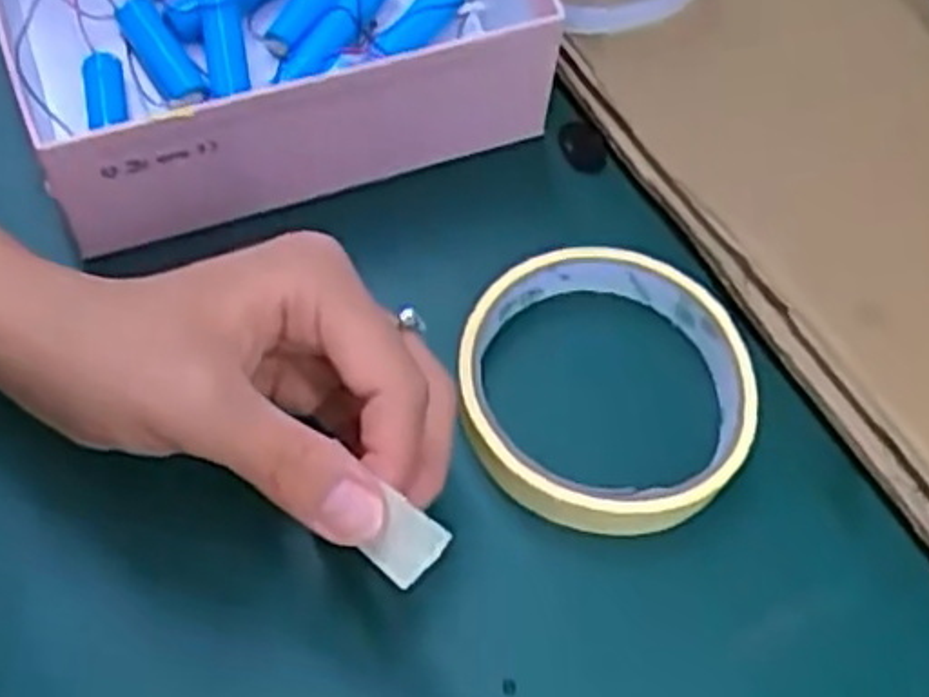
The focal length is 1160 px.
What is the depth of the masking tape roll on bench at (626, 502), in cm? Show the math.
Edge pixels: (458, 390), (759, 390)
True size ≈ 9.0 cm
Size in the image = 759 − 458 = 301 px
Distance from the camera = focal length × true size ÷ size in the image = 1160 × 9.0 ÷ 301 = 34.7 cm
